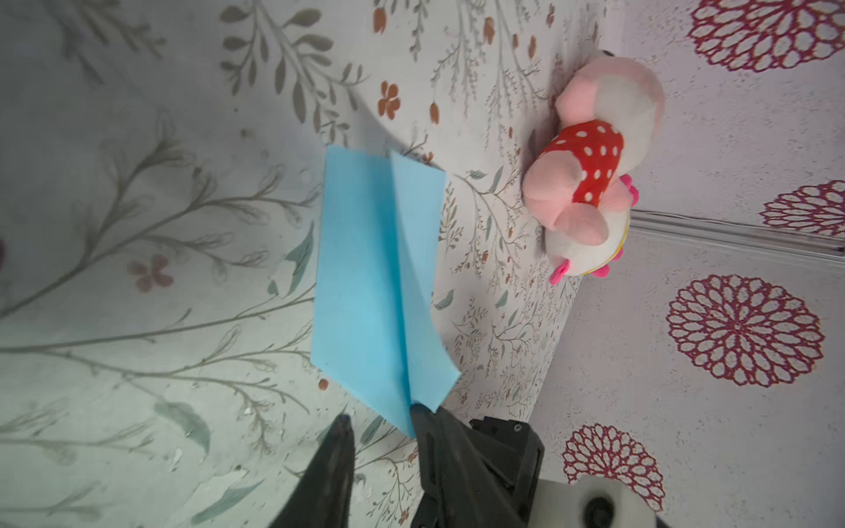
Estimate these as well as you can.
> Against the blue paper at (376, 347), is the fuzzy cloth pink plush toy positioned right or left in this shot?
right
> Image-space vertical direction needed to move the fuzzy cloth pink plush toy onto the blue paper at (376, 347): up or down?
down
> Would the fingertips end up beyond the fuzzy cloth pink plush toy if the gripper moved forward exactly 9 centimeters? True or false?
False
